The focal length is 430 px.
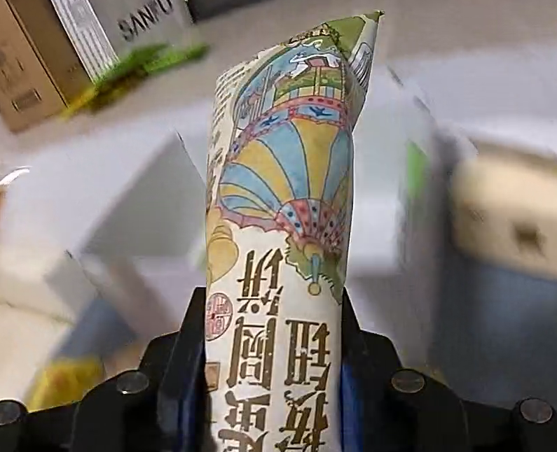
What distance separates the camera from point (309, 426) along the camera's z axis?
0.276ft

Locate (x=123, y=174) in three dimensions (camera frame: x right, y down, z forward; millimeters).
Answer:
(-242, -78, 642)

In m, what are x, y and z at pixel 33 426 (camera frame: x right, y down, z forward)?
(-0.049, 0.042, 0.071)

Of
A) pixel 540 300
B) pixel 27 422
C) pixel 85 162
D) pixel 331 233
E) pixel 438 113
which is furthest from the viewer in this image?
pixel 85 162

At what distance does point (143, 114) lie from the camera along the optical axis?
0.570 m

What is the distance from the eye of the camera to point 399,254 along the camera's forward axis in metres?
0.229

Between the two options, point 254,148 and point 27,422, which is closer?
point 27,422

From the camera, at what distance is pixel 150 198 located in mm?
447

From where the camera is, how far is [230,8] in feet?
3.181

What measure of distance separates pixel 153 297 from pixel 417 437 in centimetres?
30.4

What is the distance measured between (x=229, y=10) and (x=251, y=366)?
3.418 ft

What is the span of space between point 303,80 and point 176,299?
0.788ft

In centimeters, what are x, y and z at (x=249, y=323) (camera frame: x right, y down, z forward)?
(-0.7, 2.2, 9.6)

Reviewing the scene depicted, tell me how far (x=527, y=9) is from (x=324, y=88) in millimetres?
447

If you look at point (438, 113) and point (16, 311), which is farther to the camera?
point (16, 311)

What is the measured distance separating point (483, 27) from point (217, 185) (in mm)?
422

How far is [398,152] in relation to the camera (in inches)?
15.78

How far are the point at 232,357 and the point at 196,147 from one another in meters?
0.426

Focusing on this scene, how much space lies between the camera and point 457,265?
1.159 feet

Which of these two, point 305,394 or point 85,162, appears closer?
point 305,394

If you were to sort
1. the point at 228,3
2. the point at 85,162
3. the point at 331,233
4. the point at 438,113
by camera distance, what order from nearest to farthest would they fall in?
the point at 331,233 < the point at 438,113 < the point at 85,162 < the point at 228,3

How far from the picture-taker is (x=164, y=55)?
727mm

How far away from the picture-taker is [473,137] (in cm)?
29.2
